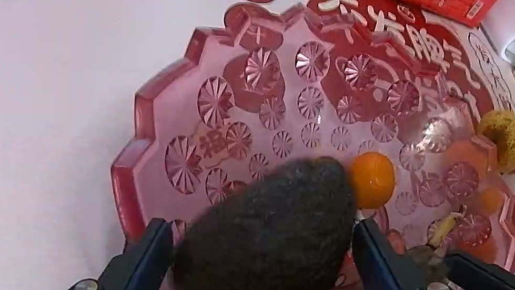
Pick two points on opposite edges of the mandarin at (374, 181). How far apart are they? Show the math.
Real size: about 4.0 cm
Edge pixels: (368, 151), (380, 207)
Size in the image = sqrt((380 - 368)^2 + (207 - 151)^2) = 57 px
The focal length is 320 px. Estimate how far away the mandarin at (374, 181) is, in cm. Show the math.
Distance from the camera = focal length * real size / size in the image = 320 * 4.0 / 57 = 22.5 cm
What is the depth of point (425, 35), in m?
0.42
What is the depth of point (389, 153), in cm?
25.0
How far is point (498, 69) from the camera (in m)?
0.49
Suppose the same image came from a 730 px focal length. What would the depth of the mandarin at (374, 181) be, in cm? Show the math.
Distance from the camera = focal length * real size / size in the image = 730 * 4.0 / 57 = 51.2 cm
